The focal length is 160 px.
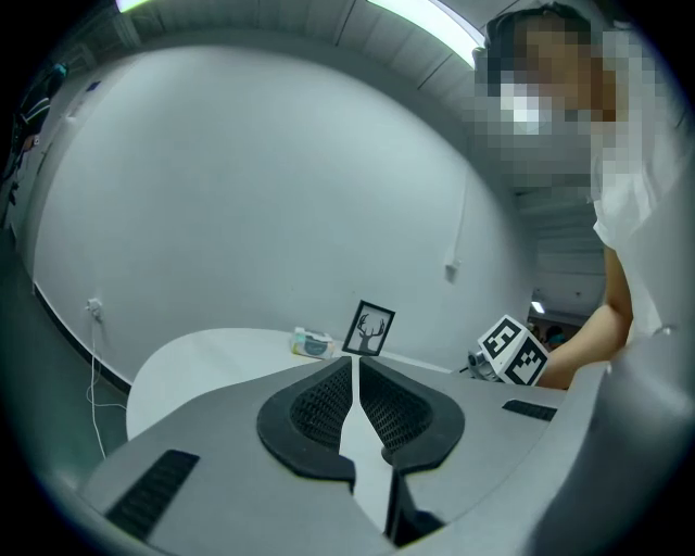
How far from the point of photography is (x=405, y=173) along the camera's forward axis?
0.770 metres

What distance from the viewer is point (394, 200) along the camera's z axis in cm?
75.3

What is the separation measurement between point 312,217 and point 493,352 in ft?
2.213

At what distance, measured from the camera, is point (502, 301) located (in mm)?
1206

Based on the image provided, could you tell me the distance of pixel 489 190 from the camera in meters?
1.072

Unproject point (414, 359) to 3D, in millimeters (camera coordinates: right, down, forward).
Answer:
(327, 443, 786)

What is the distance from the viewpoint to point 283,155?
573 mm

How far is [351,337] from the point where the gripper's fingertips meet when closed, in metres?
0.515

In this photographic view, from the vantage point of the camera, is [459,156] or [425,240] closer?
[425,240]

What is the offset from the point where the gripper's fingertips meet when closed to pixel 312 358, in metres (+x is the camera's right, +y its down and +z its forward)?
(-0.126, 0.188, 0.333)

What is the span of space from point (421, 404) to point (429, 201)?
995 millimetres

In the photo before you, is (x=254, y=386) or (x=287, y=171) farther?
(x=287, y=171)

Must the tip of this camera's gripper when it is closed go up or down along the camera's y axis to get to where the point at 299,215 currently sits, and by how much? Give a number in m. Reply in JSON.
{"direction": "up", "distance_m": 0.298}

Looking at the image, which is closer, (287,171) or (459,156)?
(287,171)

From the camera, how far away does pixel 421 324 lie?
0.852 m

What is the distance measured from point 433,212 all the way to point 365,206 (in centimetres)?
42.9

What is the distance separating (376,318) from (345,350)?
16.7 centimetres

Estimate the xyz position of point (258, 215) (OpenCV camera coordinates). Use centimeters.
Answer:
(-36.2, -23.7, 56.4)

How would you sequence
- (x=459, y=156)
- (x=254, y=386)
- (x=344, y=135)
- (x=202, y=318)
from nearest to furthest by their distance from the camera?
(x=254, y=386) < (x=202, y=318) < (x=344, y=135) < (x=459, y=156)

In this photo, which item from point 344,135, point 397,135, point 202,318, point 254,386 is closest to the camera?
point 254,386

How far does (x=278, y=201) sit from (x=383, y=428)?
0.712 m

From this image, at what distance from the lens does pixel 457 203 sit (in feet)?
3.002

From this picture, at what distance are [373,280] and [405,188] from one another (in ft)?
1.686

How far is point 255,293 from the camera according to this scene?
0.576 m

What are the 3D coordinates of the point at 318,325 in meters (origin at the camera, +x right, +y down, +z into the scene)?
(-0.142, 0.204, 0.664)

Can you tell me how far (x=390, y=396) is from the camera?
0.242 ft

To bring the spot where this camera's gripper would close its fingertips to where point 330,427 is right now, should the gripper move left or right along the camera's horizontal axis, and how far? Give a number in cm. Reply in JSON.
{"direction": "left", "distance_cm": 2.1}
